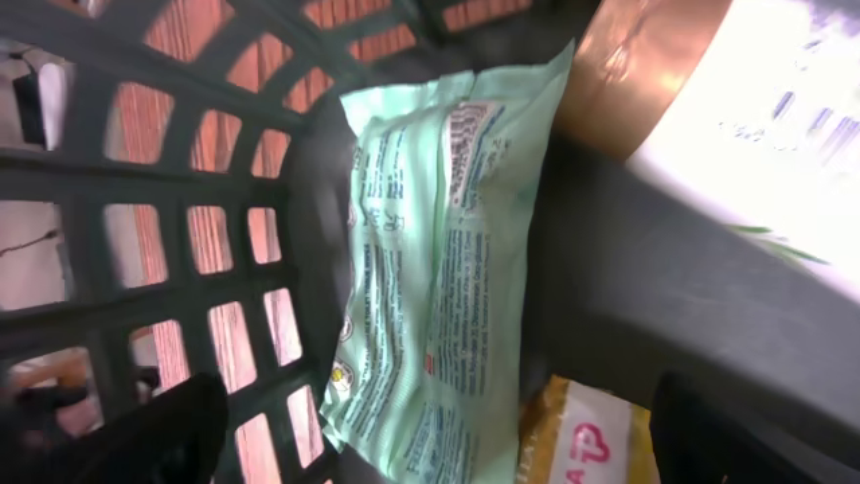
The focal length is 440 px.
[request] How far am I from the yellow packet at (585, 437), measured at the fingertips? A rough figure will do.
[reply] 46 mm
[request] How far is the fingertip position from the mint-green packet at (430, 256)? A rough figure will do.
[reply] 41 mm
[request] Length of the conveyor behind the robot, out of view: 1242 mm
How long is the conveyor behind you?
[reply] The conveyor behind me is 1242 mm long.
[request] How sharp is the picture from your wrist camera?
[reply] The picture is somewhat soft and blurry, so the small print is hard to read.
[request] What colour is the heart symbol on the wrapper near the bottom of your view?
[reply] Pink
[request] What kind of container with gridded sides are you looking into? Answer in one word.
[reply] Basket
